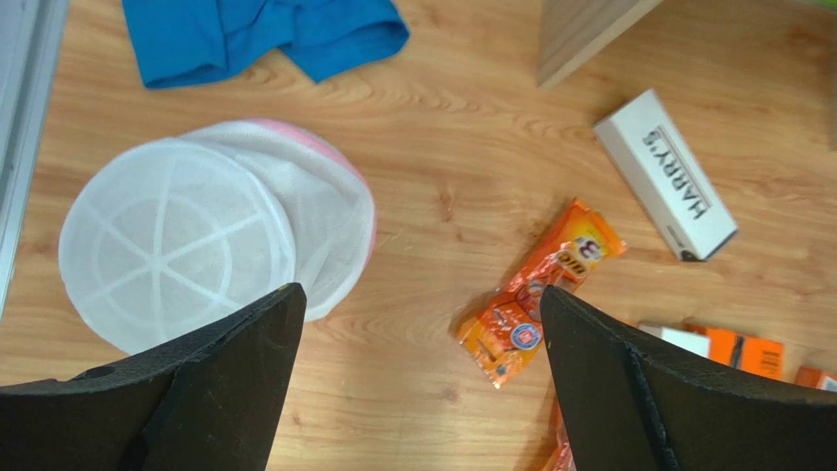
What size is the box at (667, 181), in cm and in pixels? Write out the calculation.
True size ≈ 16.7 cm
Edge pixels: (622, 107), (712, 254)
Size in pixels = √((712 - 622)² + (254 - 107)²) = 172 px
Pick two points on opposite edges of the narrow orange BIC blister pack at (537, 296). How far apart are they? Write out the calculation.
True size ≈ 17.5 cm
Edge pixels: (479, 362), (605, 220)
Size in pixels = √((605 - 479)² + (362 - 220)²) = 190 px
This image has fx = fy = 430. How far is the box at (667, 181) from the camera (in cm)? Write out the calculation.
Distance = focal length × true size / size in pixels = 430 × 16.7 / 172 = 41.8 cm
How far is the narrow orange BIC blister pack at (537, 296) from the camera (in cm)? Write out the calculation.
Distance = focal length × true size / size in pixels = 430 × 17.5 / 190 = 39.6 cm
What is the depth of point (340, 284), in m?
0.33
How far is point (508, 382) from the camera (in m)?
0.39
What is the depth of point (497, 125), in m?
0.41
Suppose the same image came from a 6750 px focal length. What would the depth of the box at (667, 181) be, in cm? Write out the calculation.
Distance = focal length × true size / size in pixels = 6750 × 16.7 / 172 = 655.4 cm
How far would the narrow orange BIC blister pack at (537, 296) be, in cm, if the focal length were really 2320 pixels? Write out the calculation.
Distance = focal length × true size / size in pixels = 2320 × 17.5 / 190 = 213.7 cm
